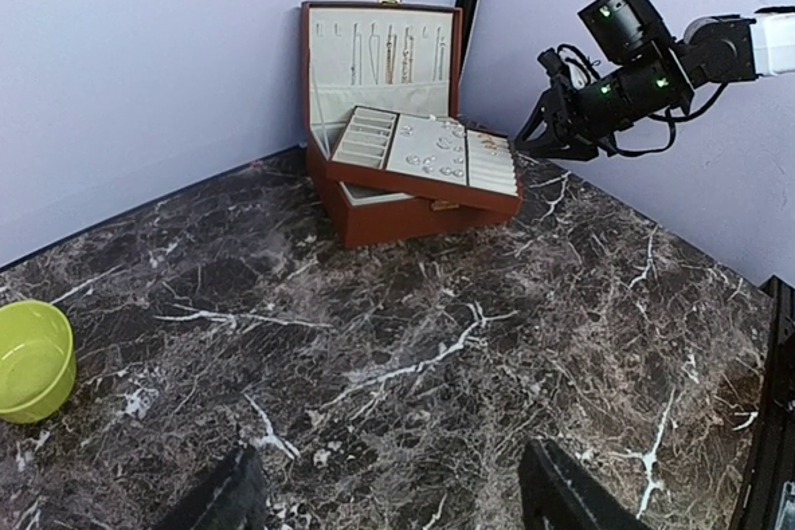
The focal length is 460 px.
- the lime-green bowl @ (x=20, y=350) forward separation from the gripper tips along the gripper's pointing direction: 177 mm.
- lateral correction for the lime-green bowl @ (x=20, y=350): Left.
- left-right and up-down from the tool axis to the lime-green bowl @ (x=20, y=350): Left: 330 mm, then down: 145 mm.
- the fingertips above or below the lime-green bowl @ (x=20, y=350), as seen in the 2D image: Below.
